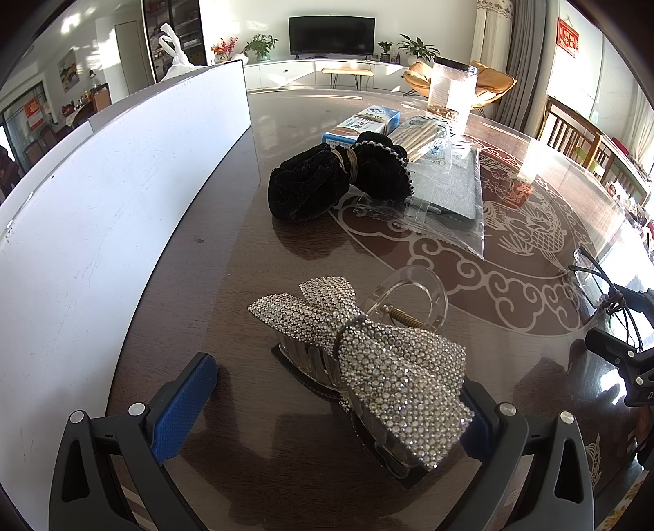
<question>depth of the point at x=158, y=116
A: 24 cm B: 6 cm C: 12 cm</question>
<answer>C</answer>
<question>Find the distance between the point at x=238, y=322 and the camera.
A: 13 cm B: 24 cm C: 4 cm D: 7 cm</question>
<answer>A</answer>
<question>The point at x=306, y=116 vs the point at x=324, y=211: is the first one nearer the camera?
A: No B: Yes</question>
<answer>A</answer>
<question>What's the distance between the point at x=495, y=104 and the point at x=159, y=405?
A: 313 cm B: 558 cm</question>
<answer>A</answer>
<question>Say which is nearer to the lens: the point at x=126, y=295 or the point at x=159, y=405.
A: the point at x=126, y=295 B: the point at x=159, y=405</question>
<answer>B</answer>
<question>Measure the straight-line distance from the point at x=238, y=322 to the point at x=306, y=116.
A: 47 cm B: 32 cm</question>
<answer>B</answer>
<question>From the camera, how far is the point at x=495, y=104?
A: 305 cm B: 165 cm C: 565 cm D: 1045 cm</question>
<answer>B</answer>
